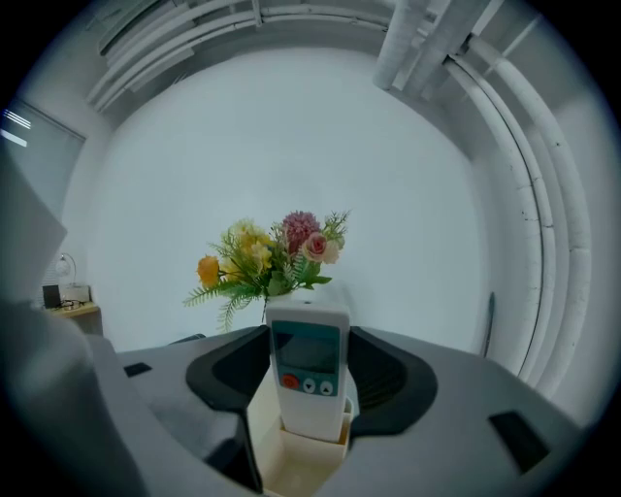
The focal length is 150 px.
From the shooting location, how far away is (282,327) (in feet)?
0.29

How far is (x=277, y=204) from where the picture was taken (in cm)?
47.2

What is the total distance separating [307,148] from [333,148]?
9.9 centimetres

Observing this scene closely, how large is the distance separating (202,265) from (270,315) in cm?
14.9

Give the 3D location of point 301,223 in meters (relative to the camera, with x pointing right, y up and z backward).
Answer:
(-0.014, 0.046, -0.228)

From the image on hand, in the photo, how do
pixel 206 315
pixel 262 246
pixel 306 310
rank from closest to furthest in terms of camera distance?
pixel 306 310
pixel 262 246
pixel 206 315

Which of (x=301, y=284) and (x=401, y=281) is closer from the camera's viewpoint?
(x=301, y=284)

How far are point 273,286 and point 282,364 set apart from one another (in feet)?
0.51

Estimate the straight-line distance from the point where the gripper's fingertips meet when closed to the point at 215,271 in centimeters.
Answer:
14.5

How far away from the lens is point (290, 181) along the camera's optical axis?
0.48m

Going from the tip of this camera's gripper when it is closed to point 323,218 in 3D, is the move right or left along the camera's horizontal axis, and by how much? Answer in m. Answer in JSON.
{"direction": "right", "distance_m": 0.051}

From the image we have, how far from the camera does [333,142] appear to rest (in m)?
0.48

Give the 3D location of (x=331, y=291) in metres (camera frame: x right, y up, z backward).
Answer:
(0.068, -0.126, -0.462)

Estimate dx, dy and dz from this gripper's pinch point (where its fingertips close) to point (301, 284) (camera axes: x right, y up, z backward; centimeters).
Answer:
(-0.8, -0.1, -13.3)

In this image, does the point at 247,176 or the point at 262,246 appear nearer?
the point at 262,246

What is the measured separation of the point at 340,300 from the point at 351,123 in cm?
70.8

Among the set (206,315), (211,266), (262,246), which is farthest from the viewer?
(206,315)

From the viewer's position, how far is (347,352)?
0.08 meters

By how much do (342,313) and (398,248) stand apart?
48.7 centimetres

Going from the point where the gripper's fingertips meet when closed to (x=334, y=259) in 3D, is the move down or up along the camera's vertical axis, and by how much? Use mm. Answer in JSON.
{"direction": "up", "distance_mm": 42}

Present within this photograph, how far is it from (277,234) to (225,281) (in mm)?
111

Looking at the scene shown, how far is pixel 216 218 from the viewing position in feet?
1.54

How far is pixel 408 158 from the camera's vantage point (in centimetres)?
48.6

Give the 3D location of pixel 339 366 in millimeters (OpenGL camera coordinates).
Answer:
(18, -71, -78)

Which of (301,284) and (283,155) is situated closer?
(301,284)

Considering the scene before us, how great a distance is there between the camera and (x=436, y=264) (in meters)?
0.47

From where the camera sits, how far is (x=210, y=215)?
470mm
